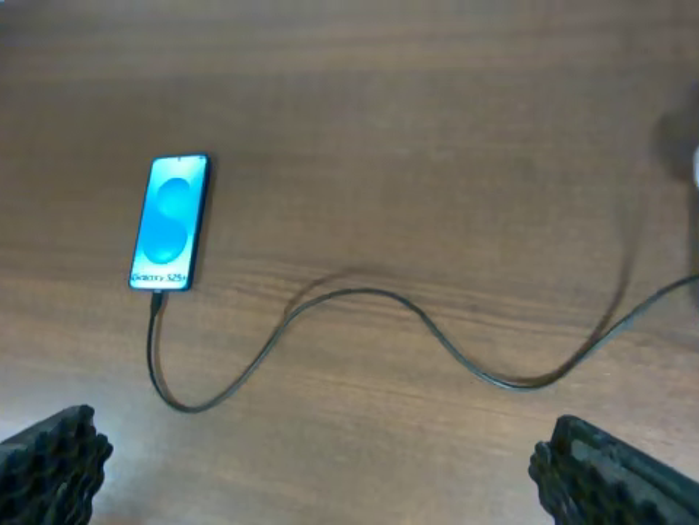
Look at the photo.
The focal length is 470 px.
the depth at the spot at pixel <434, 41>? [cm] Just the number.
52.5

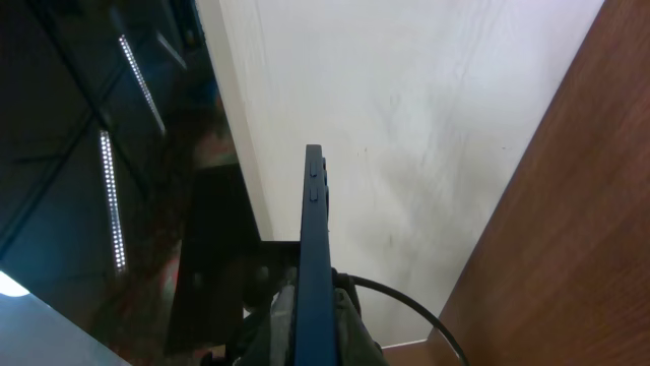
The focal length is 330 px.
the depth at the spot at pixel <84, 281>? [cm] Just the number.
176.8

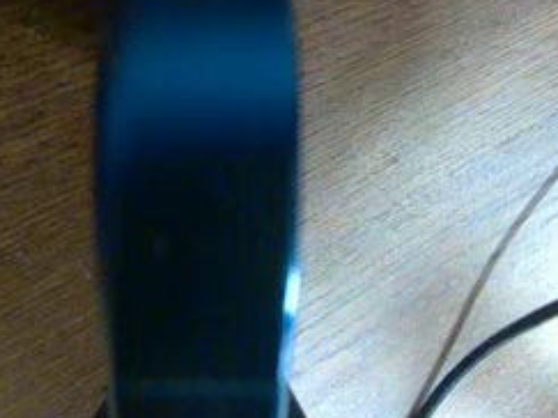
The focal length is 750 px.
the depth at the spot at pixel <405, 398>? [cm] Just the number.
24.6

